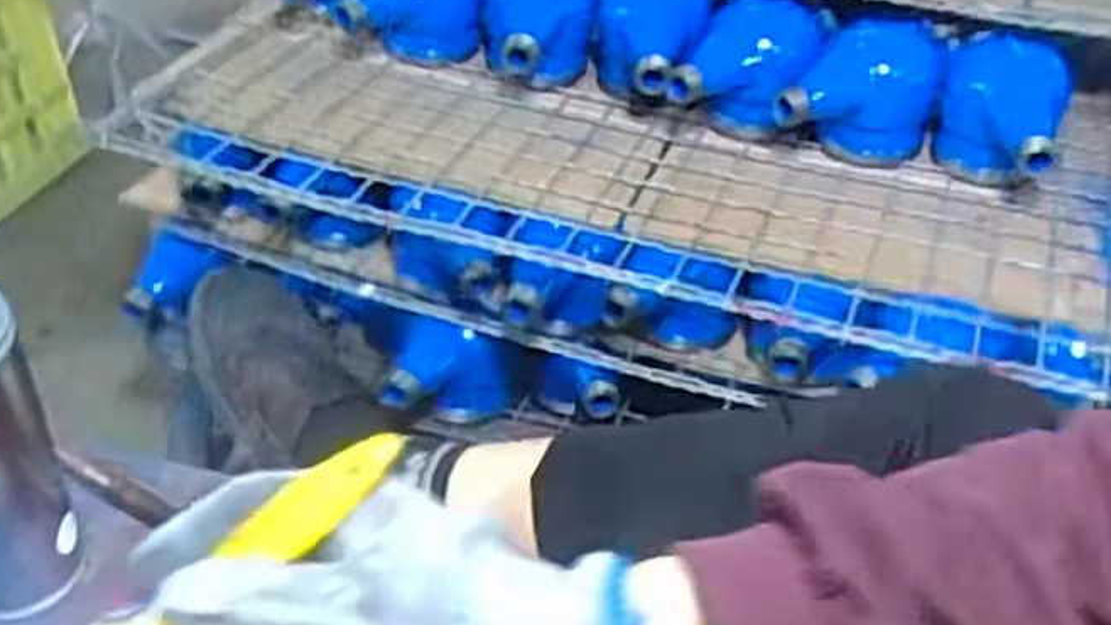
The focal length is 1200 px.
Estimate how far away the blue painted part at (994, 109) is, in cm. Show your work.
Edge pixels: (1021, 34), (984, 184)
Actual span ≈ 10.6 cm
Span in pixels = sqrt((1021 - 984)^2 + (184 - 34)^2) = 154 px
Distance from the camera = focal length * actual span / span in pixels = 1200 * 10.6 / 154 = 82.6 cm
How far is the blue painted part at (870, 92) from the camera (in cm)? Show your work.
Edge pixels: (779, 98), (938, 98)
Actual span ≈ 11.1 cm
Span in pixels = 938 - 779 = 159 px
Distance from the camera = focal length * actual span / span in pixels = 1200 * 11.1 / 159 = 83.8 cm
